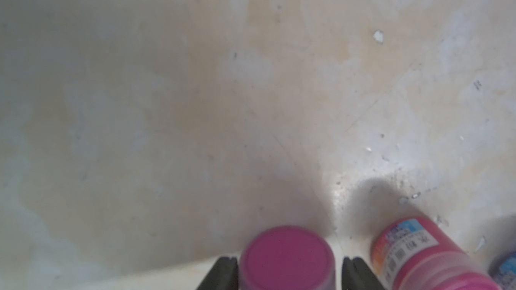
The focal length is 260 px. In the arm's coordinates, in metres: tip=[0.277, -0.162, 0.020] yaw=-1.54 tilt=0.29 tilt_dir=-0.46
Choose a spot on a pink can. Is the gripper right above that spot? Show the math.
Pink can: pixel (286, 257)
Going straight down, the gripper lands at: (281, 260)
Offset right in the picture ≈ 0.001 m
Offset up in the picture ≈ 0.005 m
Picture right, in the arm's axes = (cos(yaw), sin(yaw)) = (cos(-1.54), sin(-1.54)) = (0.031, -1.000)
Picture up, in the arm's axes = (-sin(yaw), cos(yaw)) = (1.000, 0.031)
Move = offset right × picture right + offset up × picture up = 0.001 × (0.031, -1.000) + 0.005 × (1.000, 0.031) = (0.005, -0.001) m
New position = tip + move = (0.277, -0.162) + (0.005, -0.001) = (0.282, -0.163) m
Distance to move = √(0.005² + (-0.001)²) = 0.005 m
Lined up (within 0.02 m)? 0.005 < 0.02, so yes
